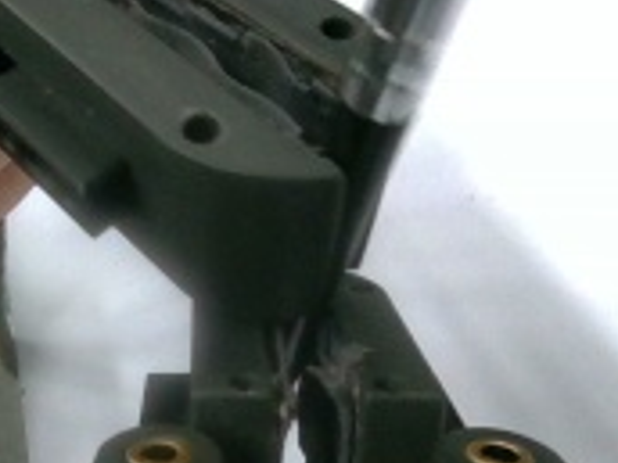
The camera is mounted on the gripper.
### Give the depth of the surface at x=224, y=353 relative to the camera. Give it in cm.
It's 8.4 centimetres away.

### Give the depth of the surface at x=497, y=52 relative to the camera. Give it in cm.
It's 33.6 centimetres away.

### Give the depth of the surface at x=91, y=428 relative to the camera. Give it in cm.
It's 26.1 centimetres away.

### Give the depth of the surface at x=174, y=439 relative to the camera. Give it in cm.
It's 7.0 centimetres away.

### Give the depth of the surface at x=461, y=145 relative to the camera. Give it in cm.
It's 30.2 centimetres away.

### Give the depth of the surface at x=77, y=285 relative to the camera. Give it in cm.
It's 32.1 centimetres away.

